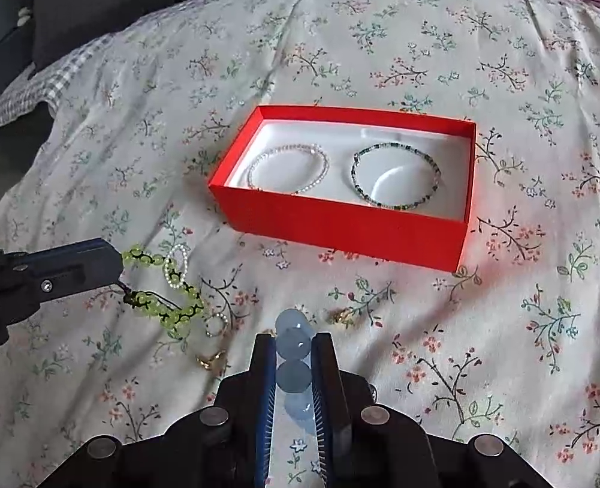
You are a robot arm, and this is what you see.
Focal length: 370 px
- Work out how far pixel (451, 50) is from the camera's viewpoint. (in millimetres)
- 343 mm
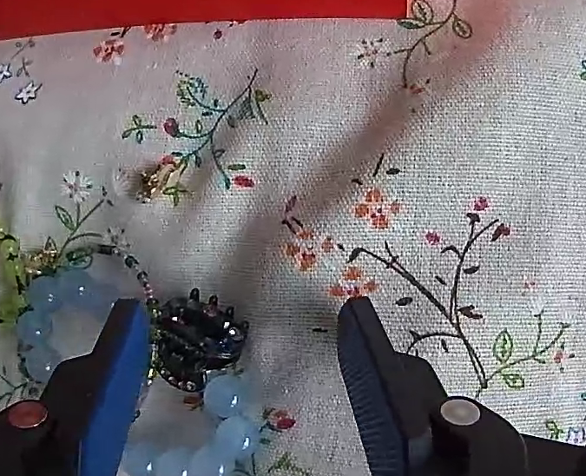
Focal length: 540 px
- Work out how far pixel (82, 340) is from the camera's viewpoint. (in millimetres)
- 152 mm
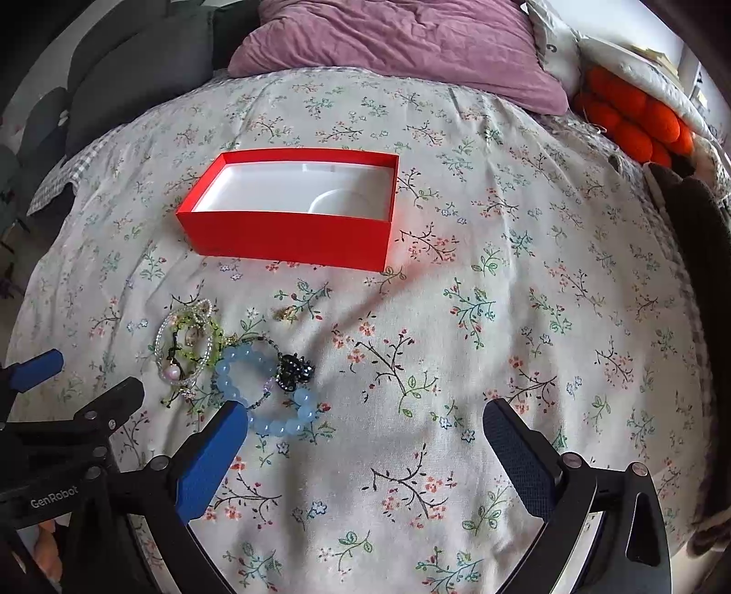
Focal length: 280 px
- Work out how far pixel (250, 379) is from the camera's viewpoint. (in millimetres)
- 184 mm
